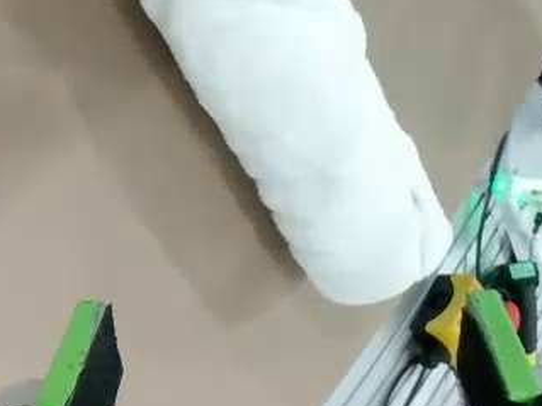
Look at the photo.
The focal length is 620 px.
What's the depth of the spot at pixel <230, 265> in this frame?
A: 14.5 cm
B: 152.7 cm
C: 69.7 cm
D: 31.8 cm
D
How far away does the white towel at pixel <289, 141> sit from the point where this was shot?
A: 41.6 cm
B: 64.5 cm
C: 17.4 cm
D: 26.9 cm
D
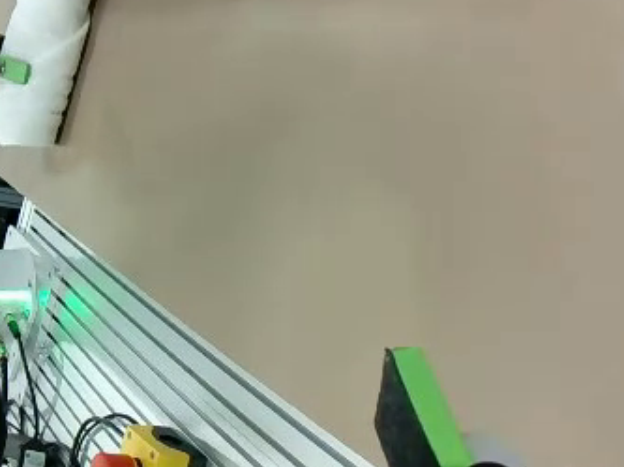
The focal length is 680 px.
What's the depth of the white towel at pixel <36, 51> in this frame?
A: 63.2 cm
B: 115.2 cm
A
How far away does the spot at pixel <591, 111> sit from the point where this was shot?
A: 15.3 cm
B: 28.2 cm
B
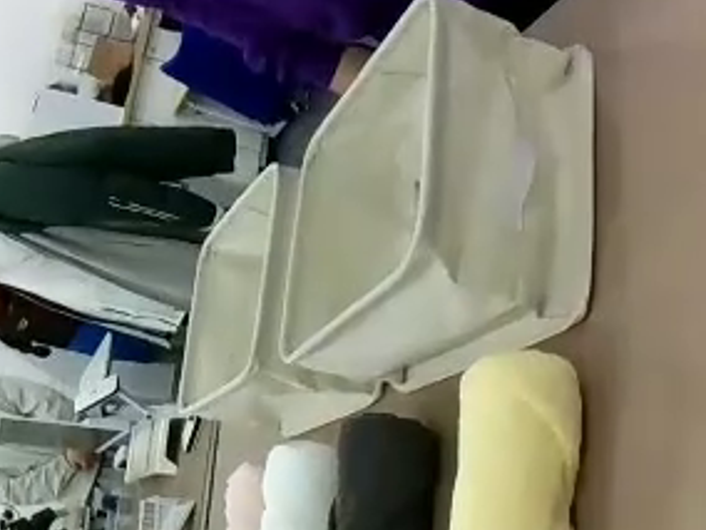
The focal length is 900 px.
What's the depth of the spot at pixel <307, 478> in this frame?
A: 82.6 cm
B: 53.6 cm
A
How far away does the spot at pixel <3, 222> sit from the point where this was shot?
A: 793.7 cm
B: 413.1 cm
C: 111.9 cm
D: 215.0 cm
D
